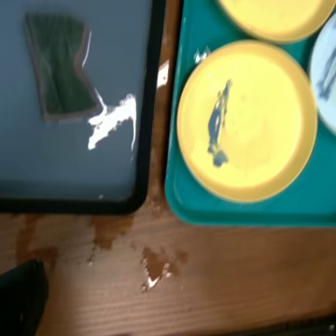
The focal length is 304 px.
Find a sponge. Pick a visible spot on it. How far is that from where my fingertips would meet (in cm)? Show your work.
Where the fingertips would meet: pixel (191, 276), depth ≈ 9.5 cm
Sponge: pixel (61, 67), depth ≈ 29.0 cm
Forward = object depth - fingertip depth = 29.0 - 9.5 = 19.5 cm
Right of the fingertips ≈ -12.7 cm
Down from the fingertips ≈ -13.1 cm
Total distance = √(forward² + right² + down²) = √(19.5² + (-12.7)² + (-13.1)²) = 26.7 cm
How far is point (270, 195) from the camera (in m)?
0.385
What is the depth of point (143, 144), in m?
0.330
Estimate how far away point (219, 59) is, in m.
0.342
